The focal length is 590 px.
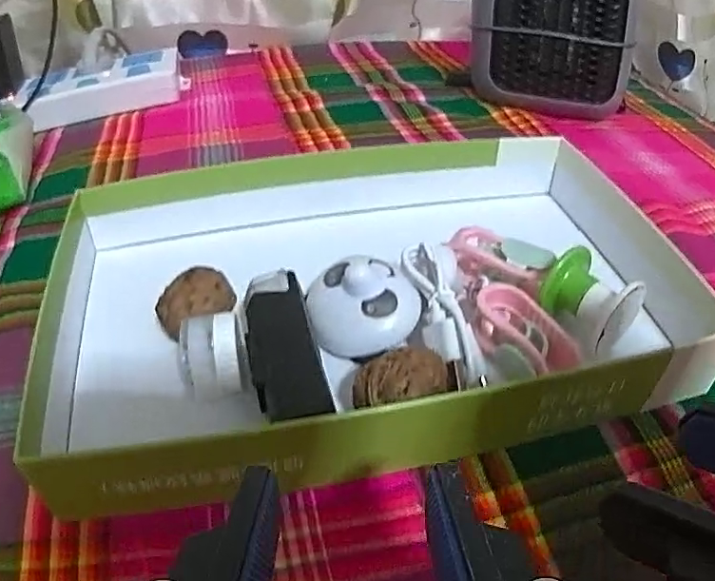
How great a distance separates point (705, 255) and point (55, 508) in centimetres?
31.4

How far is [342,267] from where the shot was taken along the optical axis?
0.729 ft

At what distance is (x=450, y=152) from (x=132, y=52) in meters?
0.36

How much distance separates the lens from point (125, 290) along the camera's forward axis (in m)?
0.24

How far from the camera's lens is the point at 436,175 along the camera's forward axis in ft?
0.92

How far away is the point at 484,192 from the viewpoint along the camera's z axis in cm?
29.2

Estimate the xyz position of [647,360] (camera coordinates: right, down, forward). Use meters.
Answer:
(0.092, 0.021, 0.168)

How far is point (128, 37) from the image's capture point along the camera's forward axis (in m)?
0.47

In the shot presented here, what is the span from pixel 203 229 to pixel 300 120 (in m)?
0.15

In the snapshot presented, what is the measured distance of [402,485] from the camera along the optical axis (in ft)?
0.56

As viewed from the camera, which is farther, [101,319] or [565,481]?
[101,319]

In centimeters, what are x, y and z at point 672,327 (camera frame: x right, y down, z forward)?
(13.1, 1.4, 21.8)

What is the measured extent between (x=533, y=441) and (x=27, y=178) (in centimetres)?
30.7

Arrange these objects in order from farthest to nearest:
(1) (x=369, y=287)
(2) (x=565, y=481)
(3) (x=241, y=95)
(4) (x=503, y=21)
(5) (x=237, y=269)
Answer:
(3) (x=241, y=95)
(4) (x=503, y=21)
(5) (x=237, y=269)
(1) (x=369, y=287)
(2) (x=565, y=481)

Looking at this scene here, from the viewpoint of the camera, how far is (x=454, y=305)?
0.662ft

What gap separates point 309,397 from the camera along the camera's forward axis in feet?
0.55

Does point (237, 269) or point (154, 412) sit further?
point (237, 269)

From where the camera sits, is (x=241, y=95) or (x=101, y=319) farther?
(x=241, y=95)

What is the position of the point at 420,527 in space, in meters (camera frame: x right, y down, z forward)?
(0.019, 0.069, 0.162)

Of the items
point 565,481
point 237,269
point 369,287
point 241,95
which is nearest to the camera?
point 565,481

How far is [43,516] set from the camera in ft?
0.52

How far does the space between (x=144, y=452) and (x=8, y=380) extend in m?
0.10

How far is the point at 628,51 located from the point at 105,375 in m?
0.39
